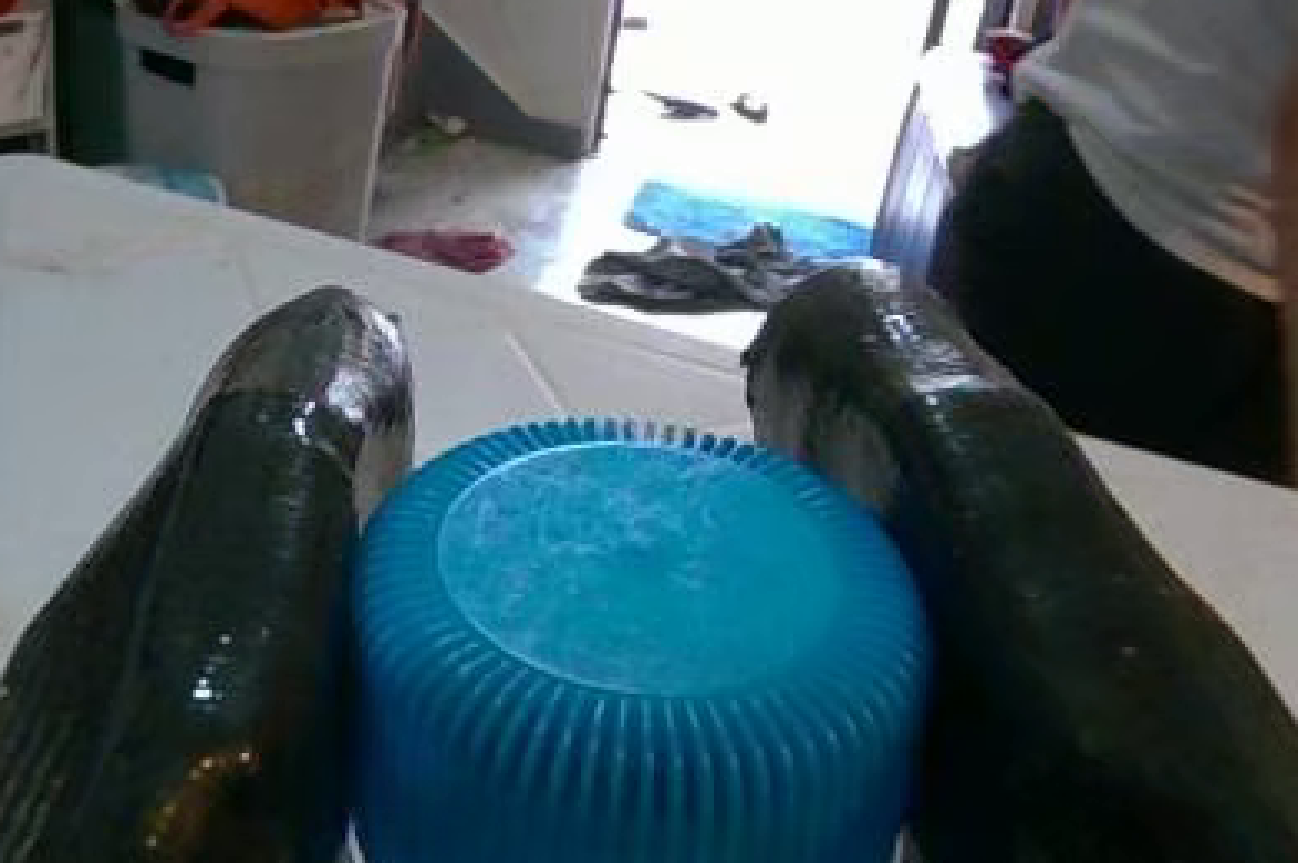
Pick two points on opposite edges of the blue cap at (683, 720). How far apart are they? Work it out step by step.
Real span ≈ 2.6 cm
Endpoints: (363, 720), (917, 720)
Apparent span = 917 - 363 = 554 px
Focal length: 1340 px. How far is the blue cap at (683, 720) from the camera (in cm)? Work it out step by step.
Distance from the camera = focal length · real span / apparent span = 1340 · 2.6 / 554 = 6.3 cm
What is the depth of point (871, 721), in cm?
6.1
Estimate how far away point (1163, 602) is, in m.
0.062
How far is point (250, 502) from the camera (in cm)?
6.9
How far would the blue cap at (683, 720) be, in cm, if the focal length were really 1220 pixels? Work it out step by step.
Distance from the camera = focal length · real span / apparent span = 1220 · 2.6 / 554 = 5.7 cm
